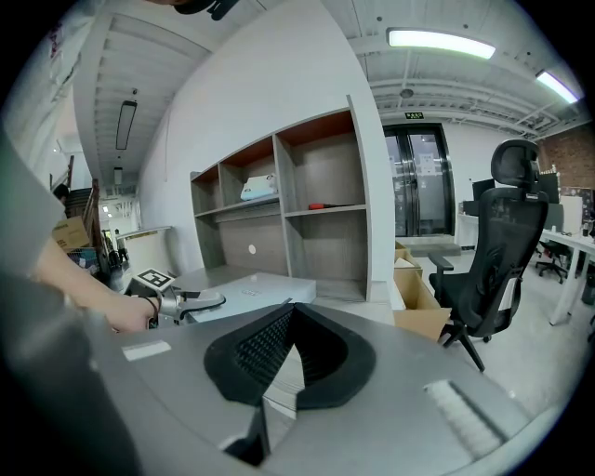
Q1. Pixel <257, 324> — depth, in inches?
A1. Approximately 2.9 inches

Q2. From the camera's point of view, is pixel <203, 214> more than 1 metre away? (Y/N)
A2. N

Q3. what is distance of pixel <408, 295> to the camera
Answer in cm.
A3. Approximately 90.4 centimetres

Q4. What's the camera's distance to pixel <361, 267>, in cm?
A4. Approximately 48.5 centimetres

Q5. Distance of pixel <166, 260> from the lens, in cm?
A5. Approximately 154.8 centimetres

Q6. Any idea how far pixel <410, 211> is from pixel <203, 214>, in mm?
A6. Approximately 3378 millimetres

